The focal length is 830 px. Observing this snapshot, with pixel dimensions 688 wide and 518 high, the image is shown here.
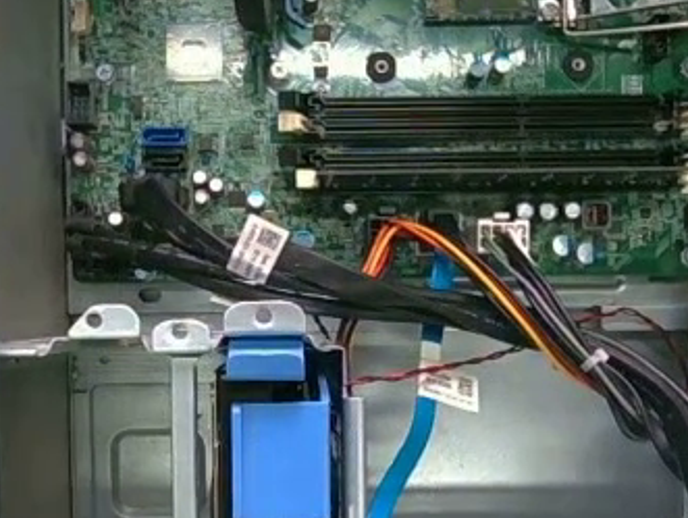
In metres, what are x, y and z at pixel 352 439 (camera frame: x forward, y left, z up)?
(0.187, -0.002, -0.041)

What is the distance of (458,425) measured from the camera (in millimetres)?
337

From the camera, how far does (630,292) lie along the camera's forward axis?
334 millimetres

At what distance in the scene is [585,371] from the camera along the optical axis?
0.267m

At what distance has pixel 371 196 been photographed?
12.46 inches

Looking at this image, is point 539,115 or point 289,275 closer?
point 289,275

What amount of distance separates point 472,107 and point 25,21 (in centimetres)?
16.2

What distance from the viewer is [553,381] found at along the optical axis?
1.121 feet

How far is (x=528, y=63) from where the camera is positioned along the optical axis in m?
0.330

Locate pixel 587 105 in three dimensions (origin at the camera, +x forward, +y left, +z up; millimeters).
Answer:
(325, -91, 57)

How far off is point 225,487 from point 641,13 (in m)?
0.252

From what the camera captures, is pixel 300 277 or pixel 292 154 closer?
pixel 300 277

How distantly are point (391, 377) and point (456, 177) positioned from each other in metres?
0.080

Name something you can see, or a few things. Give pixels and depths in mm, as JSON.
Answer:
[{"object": "motherboard", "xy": [402, 40], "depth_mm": 327}]

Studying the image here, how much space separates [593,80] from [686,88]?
0.118 feet

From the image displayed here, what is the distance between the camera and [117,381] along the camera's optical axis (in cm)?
32.0

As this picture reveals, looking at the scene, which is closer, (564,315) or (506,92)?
(564,315)

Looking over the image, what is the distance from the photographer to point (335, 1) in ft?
1.072
